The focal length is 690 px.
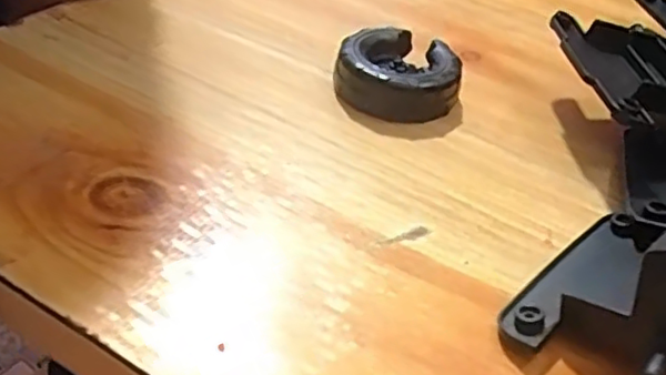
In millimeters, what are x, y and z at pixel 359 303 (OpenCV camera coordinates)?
(7, 31, 182)

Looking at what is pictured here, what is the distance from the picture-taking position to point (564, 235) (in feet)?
0.694

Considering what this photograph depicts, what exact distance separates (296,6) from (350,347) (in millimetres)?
197

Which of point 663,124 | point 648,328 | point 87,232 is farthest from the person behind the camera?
point 663,124

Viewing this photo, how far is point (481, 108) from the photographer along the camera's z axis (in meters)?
0.267

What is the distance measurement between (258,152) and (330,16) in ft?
0.372

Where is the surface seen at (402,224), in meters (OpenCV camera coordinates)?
(0.021, 0.011, 0.209)

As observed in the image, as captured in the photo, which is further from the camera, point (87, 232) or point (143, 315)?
point (87, 232)

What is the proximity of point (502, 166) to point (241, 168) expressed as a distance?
8.9cm

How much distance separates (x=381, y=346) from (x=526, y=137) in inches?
4.60

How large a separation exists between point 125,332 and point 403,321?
69 mm

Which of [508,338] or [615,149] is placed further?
[615,149]

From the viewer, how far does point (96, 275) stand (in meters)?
0.179

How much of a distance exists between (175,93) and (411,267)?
0.370 feet

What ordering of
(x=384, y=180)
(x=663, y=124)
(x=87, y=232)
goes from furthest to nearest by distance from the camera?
1. (x=663, y=124)
2. (x=384, y=180)
3. (x=87, y=232)

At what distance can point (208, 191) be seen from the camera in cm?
21.0

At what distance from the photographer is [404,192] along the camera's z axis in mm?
220

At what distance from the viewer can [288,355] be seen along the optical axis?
0.167 m

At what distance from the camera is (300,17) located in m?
0.313

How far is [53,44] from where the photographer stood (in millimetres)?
267

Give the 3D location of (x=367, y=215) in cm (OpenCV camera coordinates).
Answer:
(1.1, 0.9, 21.0)

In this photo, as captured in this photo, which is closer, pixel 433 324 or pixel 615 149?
pixel 433 324

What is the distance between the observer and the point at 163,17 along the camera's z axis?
0.295 metres
